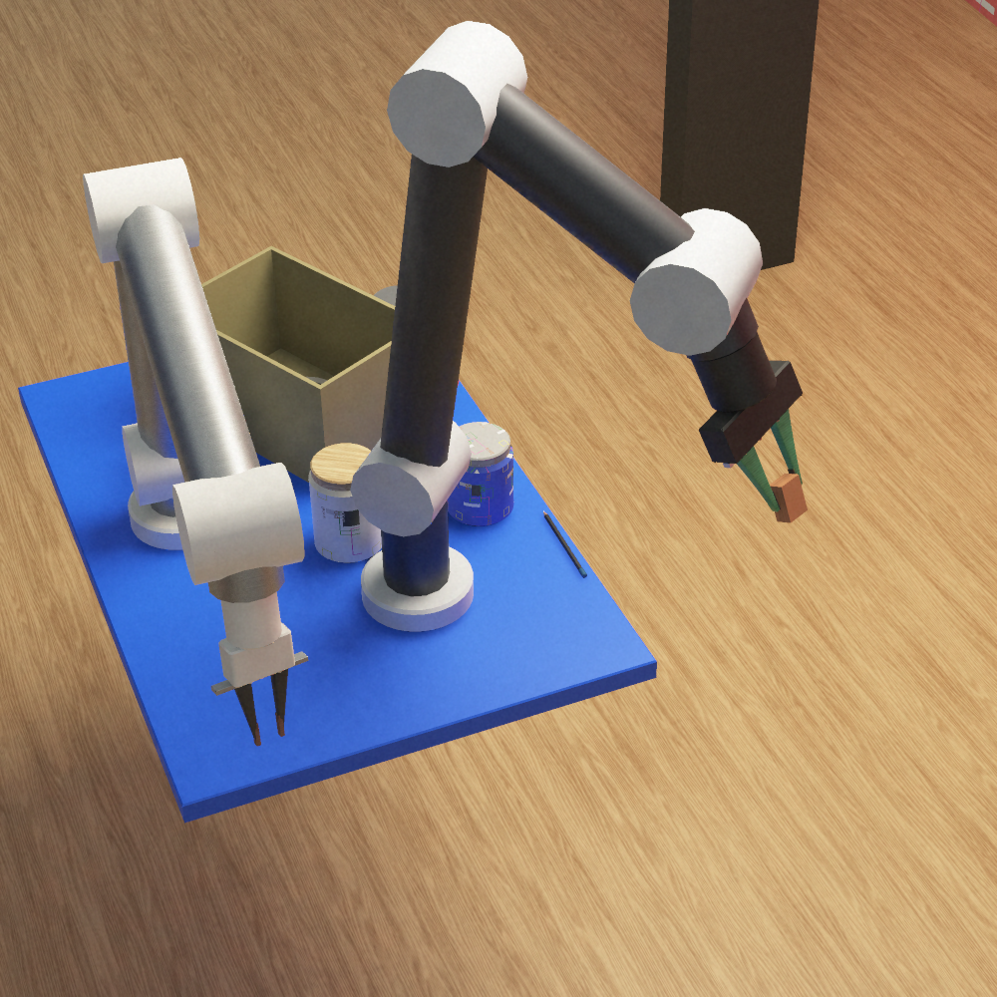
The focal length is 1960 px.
Find the distance between the jar near (485, 478) and the camera. (Unit: metres) Round it. Number only.
2.5

What distance is the point at (324, 864) from the camera at, in metres? Round it. Number only.
3.0

Report the depth value at the pencil near (565, 545). (Unit: metres) Round it. Number only.
2.5

From the camera, how far is the point at (915, 821), in metres? Round it. Number only.
3.1

Which is farther from the spot the photo was taken from, the block near (789, 498) or the point at (67, 248)?
point at (67, 248)

What's the depth of the point at (337, 623) in this frame, in metres? Round it. Number only.
2.4

